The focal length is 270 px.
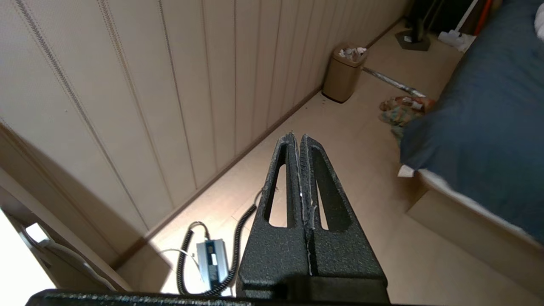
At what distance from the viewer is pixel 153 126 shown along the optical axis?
67.1cm

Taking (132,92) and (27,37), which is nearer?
(27,37)

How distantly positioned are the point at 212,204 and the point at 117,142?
20.69 inches

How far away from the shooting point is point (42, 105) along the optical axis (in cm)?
45.0

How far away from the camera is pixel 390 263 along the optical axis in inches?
41.16

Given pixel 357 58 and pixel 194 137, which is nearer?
pixel 194 137

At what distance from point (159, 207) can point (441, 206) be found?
99.5 cm

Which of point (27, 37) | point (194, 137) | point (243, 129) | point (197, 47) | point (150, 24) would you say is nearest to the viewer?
point (27, 37)

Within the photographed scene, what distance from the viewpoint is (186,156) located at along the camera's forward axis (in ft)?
2.749

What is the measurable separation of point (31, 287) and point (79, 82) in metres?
0.332

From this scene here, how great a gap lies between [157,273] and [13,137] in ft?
2.054

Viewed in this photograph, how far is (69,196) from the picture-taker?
0.585m

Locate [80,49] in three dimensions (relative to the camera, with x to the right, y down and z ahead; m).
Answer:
(-0.320, -0.175, 0.455)

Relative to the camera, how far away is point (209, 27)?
25.41 inches

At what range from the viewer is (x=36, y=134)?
465mm

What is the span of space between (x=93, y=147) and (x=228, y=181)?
0.594 meters

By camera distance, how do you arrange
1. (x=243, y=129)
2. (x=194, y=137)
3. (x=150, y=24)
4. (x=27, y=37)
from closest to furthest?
(x=27, y=37) → (x=150, y=24) → (x=194, y=137) → (x=243, y=129)

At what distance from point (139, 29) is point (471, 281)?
1.339 metres

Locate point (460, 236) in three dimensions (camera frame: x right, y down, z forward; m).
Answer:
(0.723, 0.319, 1.045)

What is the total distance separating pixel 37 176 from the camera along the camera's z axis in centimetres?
50.6

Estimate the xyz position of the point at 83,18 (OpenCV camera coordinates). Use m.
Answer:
(-0.302, -0.217, 0.436)

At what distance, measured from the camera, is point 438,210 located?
102.7 cm
